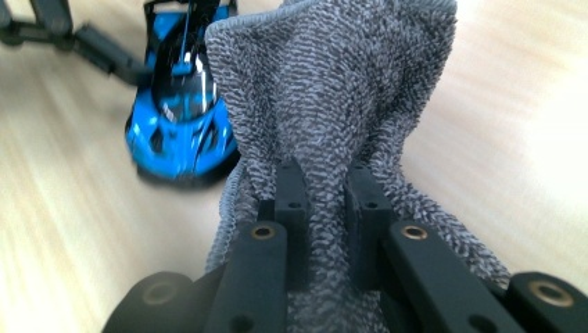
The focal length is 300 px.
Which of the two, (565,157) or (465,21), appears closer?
(565,157)

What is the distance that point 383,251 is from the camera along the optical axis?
66mm

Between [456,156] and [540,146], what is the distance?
5.0cm

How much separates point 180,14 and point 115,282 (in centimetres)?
18.1

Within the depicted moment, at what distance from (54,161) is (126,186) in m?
0.057

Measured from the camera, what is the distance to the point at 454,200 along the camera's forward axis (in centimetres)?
16.2

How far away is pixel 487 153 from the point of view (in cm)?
17.6

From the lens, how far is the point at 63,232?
16.6 cm

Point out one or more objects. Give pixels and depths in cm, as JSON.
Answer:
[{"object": "terry fabric", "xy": [333, 104], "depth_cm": 8.4}, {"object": "car", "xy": [180, 111], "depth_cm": 17.4}]

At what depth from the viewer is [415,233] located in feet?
0.216

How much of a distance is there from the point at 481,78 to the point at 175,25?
0.216 meters

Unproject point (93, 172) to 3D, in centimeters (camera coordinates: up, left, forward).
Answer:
(-0.4, 12.3, 18.5)

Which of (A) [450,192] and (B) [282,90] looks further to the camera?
(A) [450,192]

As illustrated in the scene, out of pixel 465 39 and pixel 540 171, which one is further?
pixel 465 39

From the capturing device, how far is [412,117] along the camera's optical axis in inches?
3.93

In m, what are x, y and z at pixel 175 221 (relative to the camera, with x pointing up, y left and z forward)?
(-0.030, 0.065, 0.165)

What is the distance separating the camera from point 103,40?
163 mm

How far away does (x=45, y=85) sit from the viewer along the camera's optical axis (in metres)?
0.228
